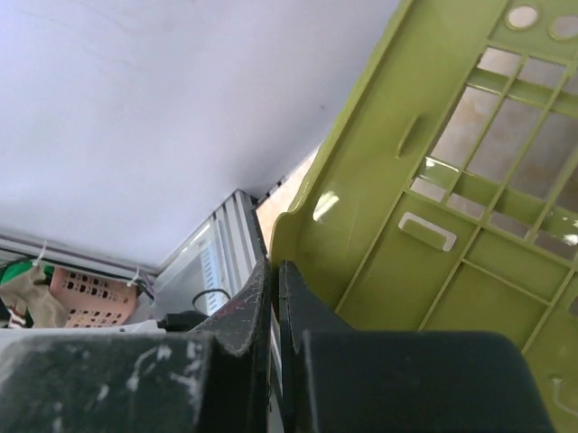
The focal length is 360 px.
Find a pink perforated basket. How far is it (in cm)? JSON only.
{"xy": [99, 302], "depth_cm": 71.7}
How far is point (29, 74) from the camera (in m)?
0.430
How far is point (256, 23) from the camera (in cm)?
45.0
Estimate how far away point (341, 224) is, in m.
0.165
